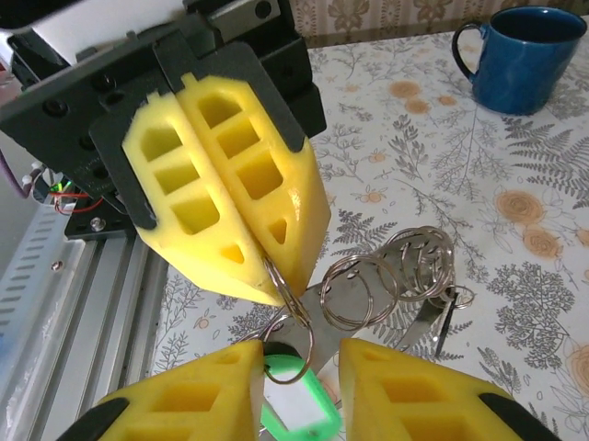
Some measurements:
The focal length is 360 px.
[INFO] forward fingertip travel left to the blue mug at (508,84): 13.1 in.
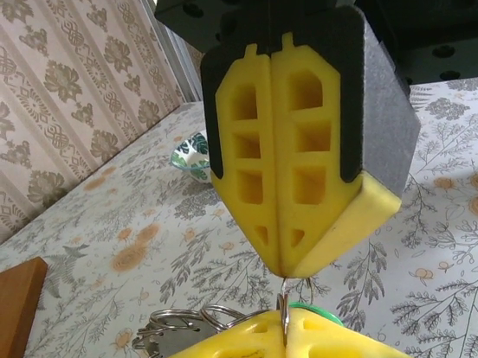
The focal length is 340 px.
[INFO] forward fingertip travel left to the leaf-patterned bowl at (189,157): 16.1 in.
